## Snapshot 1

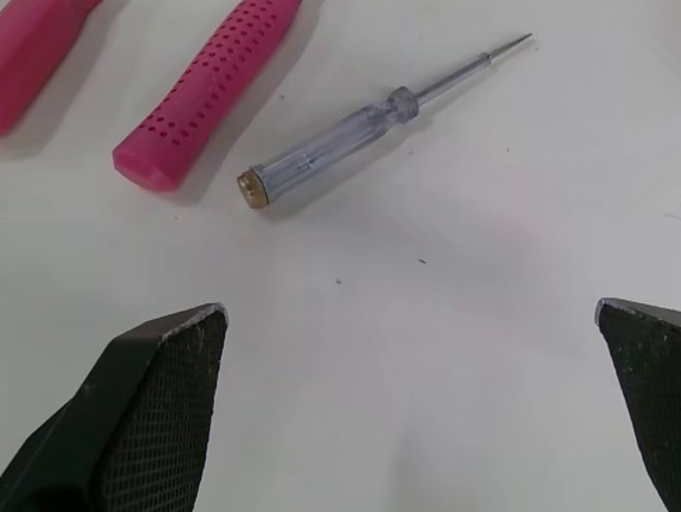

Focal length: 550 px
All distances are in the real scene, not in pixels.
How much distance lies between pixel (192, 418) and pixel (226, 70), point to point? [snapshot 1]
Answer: 14.6 cm
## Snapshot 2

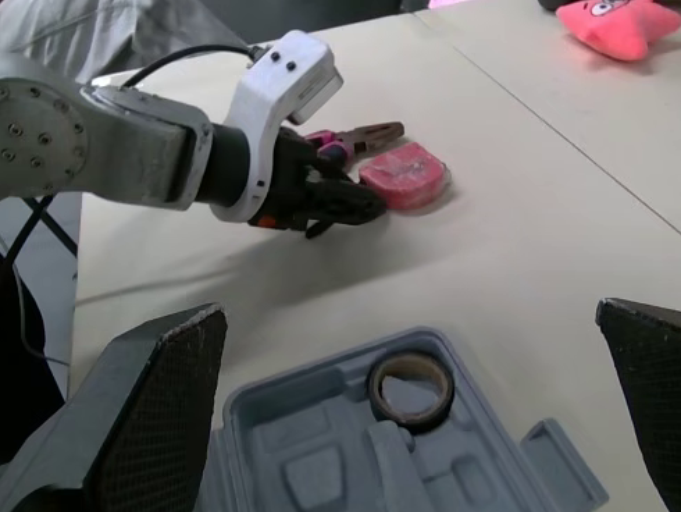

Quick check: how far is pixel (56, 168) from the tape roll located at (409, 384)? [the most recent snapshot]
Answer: 20.4 cm
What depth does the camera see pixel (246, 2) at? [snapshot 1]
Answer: 21.1 cm
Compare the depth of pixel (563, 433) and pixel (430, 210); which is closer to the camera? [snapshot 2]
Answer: pixel (563, 433)
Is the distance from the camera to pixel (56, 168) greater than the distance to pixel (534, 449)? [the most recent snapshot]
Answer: yes
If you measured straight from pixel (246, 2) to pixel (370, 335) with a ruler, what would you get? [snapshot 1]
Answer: 13.8 cm
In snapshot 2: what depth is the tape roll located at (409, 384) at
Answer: 27.7 cm
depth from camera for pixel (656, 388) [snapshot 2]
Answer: 8.1 cm
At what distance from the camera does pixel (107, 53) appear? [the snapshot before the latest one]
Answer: 21.5 cm
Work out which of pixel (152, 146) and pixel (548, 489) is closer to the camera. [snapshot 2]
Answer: pixel (548, 489)
